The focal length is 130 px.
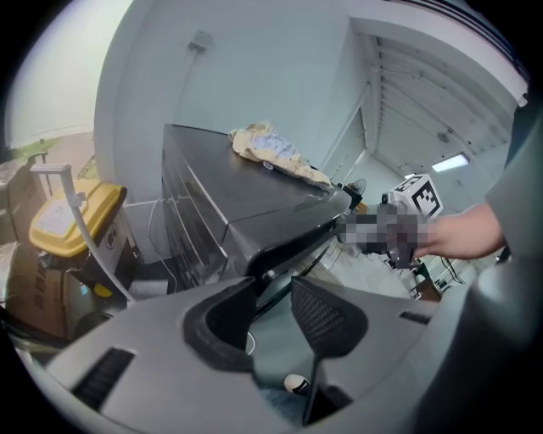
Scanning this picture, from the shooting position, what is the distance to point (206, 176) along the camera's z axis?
0.127 meters

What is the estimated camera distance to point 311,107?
36.28 inches

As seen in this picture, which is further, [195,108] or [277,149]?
[195,108]

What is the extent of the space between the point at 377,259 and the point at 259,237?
4121 millimetres

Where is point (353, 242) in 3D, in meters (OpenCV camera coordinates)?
(0.134, 0.042, 0.187)

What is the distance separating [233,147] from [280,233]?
0.248 meters

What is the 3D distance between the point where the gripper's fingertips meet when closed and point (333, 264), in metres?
2.269

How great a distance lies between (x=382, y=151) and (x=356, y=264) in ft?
14.450

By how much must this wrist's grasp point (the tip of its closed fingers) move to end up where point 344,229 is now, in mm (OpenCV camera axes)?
(114, -31, 88)

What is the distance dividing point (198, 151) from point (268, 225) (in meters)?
0.153

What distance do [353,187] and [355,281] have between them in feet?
8.574

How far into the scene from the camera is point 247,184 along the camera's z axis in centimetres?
14.9

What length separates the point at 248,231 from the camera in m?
0.098

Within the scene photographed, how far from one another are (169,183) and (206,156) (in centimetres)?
17.1

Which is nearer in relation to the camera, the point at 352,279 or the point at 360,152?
the point at 352,279

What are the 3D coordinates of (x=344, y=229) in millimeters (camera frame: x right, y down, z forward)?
(123, 22, 197)

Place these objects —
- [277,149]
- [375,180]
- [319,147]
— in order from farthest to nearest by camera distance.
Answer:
[375,180] > [319,147] > [277,149]

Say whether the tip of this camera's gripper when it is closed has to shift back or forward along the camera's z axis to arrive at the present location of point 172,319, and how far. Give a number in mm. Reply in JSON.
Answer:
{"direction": "back", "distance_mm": 72}

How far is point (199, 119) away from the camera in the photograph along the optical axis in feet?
1.683

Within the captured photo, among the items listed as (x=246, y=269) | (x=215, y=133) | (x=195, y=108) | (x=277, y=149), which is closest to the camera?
(x=246, y=269)

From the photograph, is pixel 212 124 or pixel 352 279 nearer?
pixel 212 124

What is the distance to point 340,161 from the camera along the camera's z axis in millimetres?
3064

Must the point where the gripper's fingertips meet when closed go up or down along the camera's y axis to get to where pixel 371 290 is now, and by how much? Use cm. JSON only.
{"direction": "down", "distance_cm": 135.9}

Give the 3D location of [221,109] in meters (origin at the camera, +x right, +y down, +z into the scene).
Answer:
(-0.275, -0.578, 0.544)

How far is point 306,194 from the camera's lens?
22.7 centimetres

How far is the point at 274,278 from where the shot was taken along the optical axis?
0.096 metres

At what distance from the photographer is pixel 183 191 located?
14.6cm
